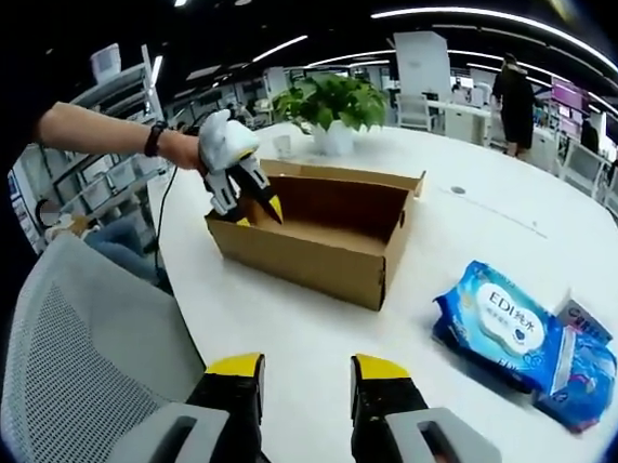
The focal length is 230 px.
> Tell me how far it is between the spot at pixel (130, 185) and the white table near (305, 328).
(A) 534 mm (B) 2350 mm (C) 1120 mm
(B)
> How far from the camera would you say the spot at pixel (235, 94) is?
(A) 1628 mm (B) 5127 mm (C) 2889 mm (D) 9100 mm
(B)
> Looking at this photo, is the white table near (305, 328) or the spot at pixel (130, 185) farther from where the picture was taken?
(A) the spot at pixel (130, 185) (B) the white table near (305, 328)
(A)
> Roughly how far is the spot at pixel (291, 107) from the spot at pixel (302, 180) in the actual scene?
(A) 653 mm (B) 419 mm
(B)
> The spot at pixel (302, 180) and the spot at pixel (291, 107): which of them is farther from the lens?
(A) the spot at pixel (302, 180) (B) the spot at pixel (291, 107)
(B)
